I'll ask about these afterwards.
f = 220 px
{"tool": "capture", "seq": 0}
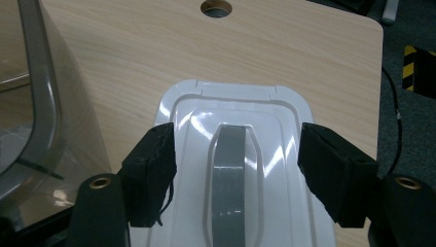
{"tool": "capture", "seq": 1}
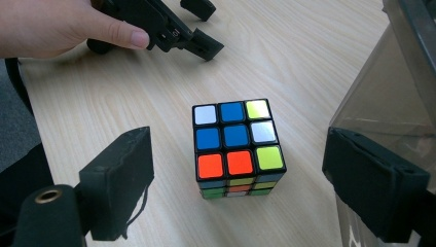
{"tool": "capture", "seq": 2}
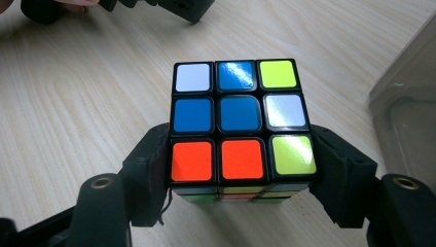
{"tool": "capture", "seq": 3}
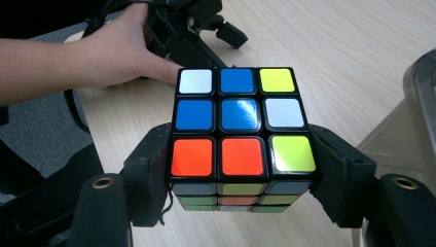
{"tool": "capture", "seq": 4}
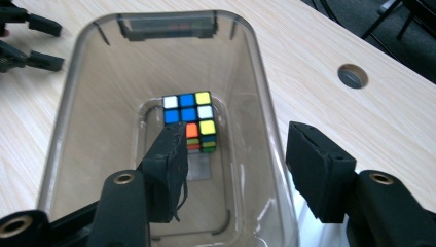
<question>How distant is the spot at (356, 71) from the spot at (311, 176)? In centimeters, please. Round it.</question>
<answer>37 cm</answer>
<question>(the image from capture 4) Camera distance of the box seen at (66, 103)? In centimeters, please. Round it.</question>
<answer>17 cm</answer>
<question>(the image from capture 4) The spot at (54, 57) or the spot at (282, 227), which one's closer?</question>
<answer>The spot at (282, 227)</answer>
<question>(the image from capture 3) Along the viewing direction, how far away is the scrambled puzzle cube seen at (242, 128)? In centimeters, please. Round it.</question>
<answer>9 cm</answer>
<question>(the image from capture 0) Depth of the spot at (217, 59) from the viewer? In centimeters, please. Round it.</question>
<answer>29 cm</answer>
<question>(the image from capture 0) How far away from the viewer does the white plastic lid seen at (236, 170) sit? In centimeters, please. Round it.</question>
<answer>17 cm</answer>
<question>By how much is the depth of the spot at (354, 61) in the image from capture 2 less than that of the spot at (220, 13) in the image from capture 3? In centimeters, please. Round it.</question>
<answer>19 cm</answer>
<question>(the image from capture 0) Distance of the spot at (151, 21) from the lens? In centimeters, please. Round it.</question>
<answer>33 cm</answer>
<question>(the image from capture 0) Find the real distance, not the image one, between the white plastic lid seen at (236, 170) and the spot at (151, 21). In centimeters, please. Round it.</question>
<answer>27 cm</answer>
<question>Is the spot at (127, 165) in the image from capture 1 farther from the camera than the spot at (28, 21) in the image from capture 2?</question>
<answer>No</answer>
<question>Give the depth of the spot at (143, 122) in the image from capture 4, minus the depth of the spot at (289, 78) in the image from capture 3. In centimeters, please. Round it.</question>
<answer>20 cm</answer>
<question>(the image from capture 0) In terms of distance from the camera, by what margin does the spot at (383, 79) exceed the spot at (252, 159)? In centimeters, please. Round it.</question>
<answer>88 cm</answer>
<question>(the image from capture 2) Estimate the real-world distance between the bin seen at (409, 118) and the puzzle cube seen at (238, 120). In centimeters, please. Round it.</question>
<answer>13 cm</answer>
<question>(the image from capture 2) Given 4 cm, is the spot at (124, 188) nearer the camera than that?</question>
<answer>No</answer>
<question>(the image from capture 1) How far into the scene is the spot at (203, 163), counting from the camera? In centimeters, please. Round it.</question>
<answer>14 cm</answer>
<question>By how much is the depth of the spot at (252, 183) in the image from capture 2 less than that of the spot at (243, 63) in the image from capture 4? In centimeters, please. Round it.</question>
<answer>14 cm</answer>
